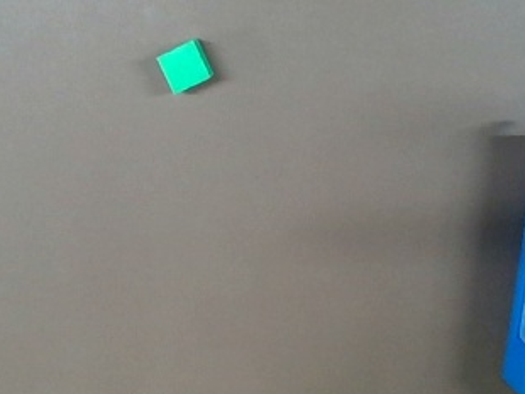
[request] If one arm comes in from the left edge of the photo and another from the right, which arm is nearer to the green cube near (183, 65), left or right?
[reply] left
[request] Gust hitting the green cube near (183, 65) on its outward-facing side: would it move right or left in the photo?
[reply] right
